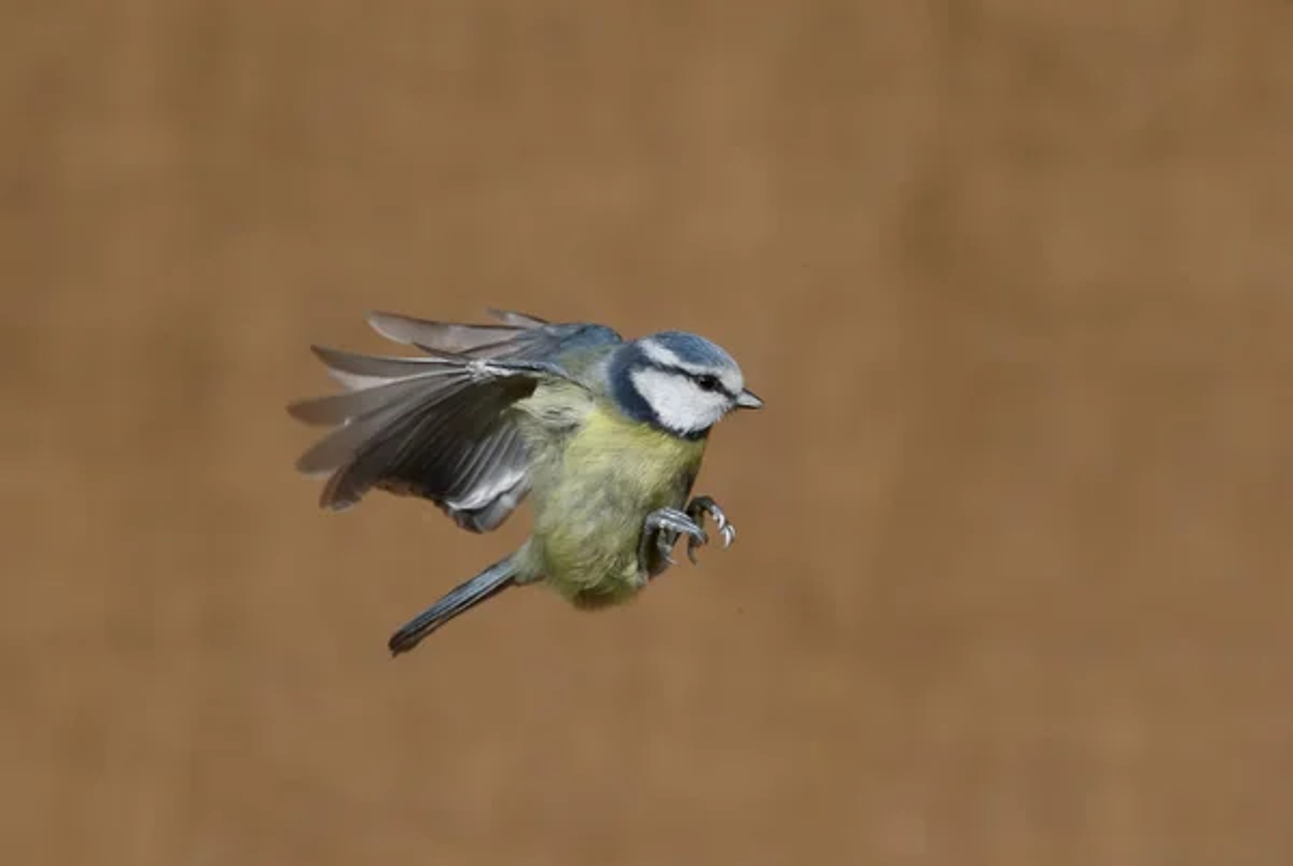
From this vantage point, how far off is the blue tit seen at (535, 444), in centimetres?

66.7 centimetres.

